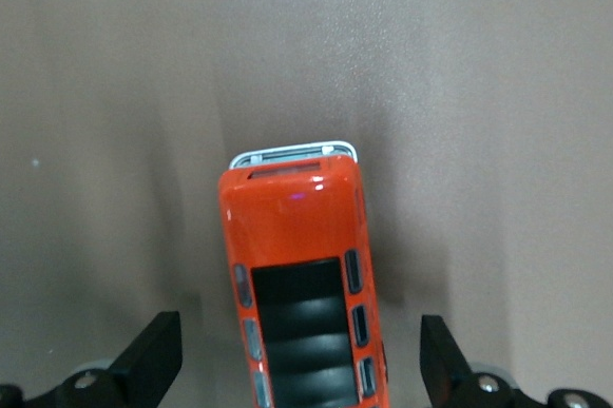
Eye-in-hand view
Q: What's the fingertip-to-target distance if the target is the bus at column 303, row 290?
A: Approximately 42 millimeters.
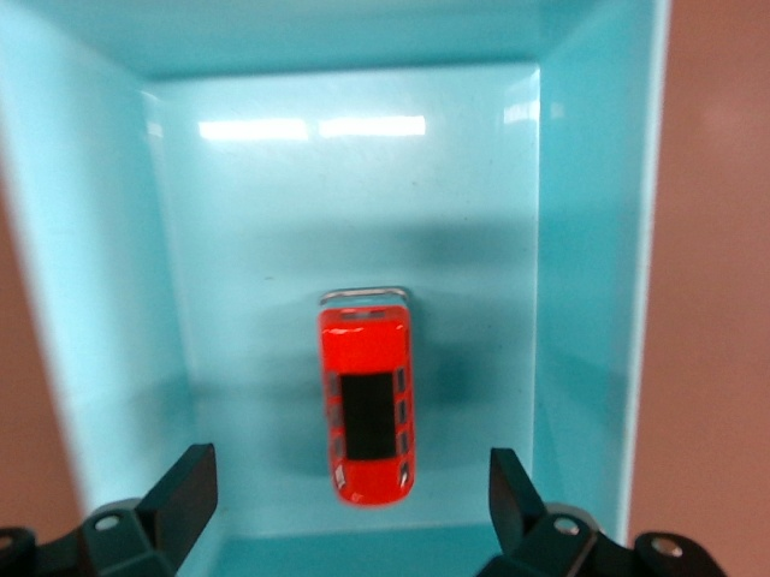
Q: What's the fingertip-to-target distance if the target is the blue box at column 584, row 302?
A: Approximately 140 millimeters.
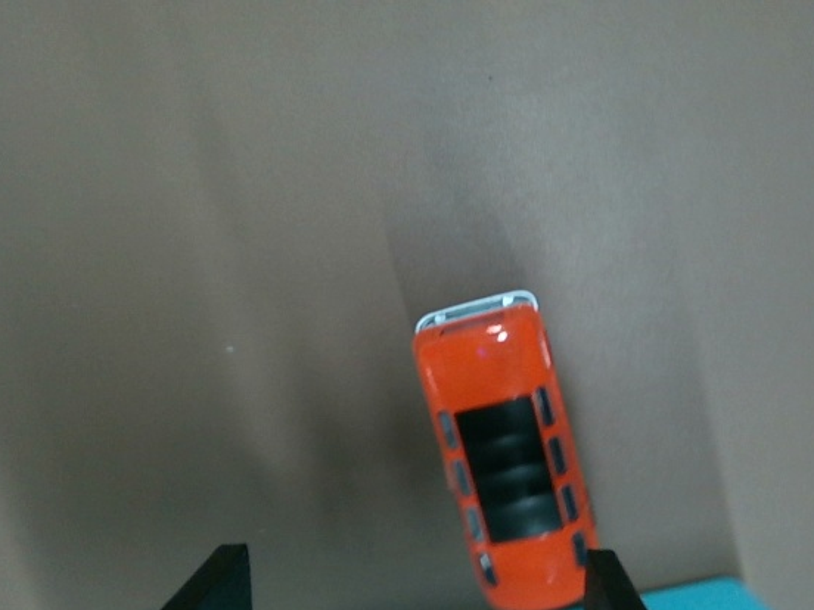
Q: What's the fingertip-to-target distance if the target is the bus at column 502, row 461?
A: Approximately 50 millimeters.
